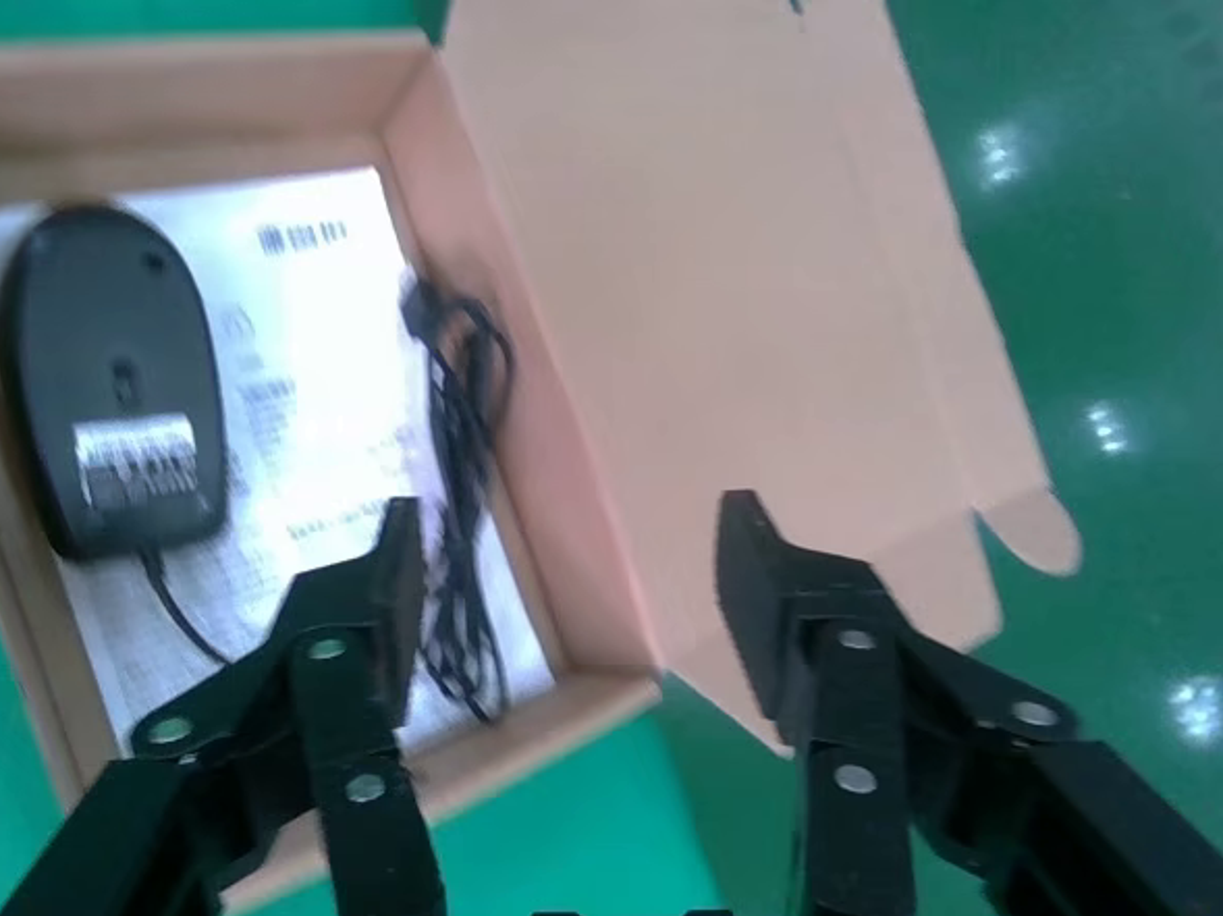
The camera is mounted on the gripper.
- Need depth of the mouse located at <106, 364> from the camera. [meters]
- 0.263 m
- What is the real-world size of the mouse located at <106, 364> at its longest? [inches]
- 4.1 in
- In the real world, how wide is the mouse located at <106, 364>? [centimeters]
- 5.8 cm
